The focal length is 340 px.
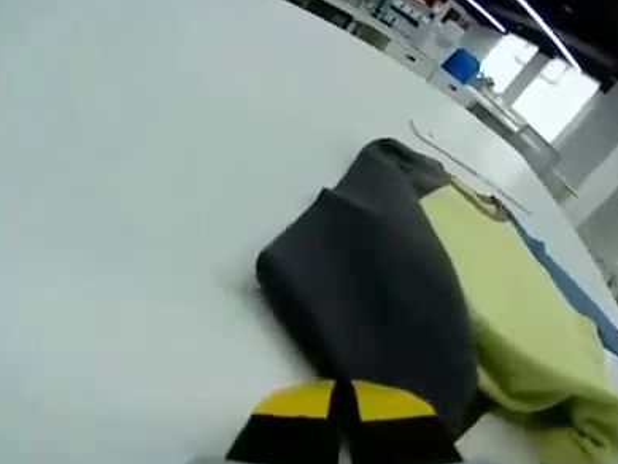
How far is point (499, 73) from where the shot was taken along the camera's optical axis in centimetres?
558.6

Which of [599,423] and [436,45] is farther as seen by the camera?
[436,45]

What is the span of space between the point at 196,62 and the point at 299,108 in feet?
0.354

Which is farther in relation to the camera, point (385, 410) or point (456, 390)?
point (456, 390)

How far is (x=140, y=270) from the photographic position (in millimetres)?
123

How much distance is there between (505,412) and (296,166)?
21.5cm

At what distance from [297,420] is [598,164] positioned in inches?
188.96

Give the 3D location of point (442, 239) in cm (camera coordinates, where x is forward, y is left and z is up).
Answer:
(24.4, -10.2, -0.5)

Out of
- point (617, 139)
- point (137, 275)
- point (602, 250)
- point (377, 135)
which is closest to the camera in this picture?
point (137, 275)

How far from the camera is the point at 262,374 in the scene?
119mm

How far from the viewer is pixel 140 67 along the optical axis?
0.724 feet

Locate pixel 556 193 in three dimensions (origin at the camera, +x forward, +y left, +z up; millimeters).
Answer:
(3109, -2872, 481)

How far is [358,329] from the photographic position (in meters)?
0.135

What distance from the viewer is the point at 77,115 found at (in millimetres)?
156

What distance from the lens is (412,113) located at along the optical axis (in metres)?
0.509

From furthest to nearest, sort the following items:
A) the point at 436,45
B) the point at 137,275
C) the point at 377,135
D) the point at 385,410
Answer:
the point at 436,45
the point at 377,135
the point at 137,275
the point at 385,410

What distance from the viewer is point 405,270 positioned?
15.8 centimetres

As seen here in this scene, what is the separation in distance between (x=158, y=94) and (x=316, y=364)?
0.667ft

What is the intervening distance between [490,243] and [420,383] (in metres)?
0.222

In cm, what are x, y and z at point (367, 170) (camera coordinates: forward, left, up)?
(24.2, -4.3, 4.5)

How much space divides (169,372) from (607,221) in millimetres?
5806

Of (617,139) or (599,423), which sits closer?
(599,423)

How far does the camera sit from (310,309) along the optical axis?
0.439ft
